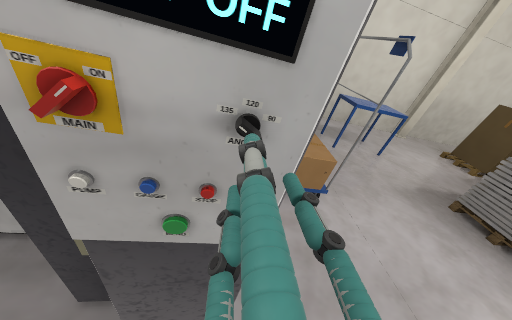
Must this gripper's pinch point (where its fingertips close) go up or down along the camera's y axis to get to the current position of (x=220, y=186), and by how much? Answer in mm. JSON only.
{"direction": "down", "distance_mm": 27}

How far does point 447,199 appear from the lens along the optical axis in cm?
292.8

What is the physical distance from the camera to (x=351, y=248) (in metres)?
1.687

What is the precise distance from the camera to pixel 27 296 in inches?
37.02

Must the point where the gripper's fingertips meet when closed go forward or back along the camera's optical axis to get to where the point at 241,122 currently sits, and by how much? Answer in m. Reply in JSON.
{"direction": "forward", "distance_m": 0.042}

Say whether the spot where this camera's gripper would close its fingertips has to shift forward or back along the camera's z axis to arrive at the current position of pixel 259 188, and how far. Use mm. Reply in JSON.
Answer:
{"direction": "back", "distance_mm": 98}

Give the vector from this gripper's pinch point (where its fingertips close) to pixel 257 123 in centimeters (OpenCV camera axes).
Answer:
(-0.2, -6.5, 6.6)

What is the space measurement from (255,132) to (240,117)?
0.088ft

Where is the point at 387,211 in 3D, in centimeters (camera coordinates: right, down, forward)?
(163.5, 64.0, 228.0)

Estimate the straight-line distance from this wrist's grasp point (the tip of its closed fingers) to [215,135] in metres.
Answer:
0.111

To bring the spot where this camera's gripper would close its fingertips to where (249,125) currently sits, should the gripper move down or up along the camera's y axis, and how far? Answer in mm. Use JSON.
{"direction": "up", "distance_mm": 61}

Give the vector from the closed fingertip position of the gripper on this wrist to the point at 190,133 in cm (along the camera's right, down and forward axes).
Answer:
(-9.3, -5.3, 7.3)

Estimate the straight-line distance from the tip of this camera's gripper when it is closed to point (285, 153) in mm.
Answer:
120

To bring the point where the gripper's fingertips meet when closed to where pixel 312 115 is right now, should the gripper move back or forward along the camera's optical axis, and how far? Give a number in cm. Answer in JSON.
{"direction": "forward", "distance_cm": 7.7}

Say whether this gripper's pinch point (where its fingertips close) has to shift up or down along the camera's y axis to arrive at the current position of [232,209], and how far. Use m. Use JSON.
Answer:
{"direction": "down", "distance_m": 0.026}

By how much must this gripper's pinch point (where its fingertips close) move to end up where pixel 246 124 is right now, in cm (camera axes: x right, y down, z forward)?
(-1.6, -6.1, 4.9)

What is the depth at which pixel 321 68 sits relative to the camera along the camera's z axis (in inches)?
8.58

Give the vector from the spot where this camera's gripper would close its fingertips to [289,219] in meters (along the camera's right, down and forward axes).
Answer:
(0.322, 0.562, 1.610)

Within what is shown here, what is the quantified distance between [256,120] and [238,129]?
33 mm

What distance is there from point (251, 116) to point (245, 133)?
2.7cm
